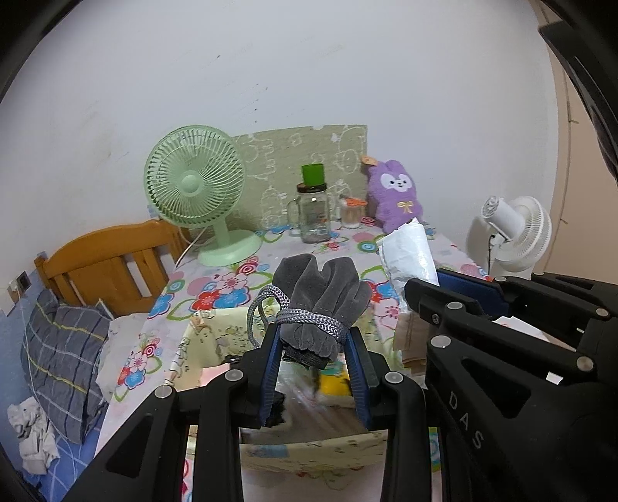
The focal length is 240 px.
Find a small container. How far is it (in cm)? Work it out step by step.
Location: (308, 211)
Opposite edges: (303, 165), (311, 243)
Span in the image = sqrt((311 - 303)**2 + (243 - 165)**2) = 78 px
Real span ~ 18.6 cm
Depth = focal length * real span / span in the image = 240 * 18.6 / 78 = 57.2 cm
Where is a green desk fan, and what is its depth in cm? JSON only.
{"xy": [194, 173], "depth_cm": 37.2}
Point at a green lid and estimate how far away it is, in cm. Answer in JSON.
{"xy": [312, 171], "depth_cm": 49.8}
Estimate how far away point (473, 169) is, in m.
0.64
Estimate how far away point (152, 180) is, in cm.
36.6
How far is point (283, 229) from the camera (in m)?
0.67
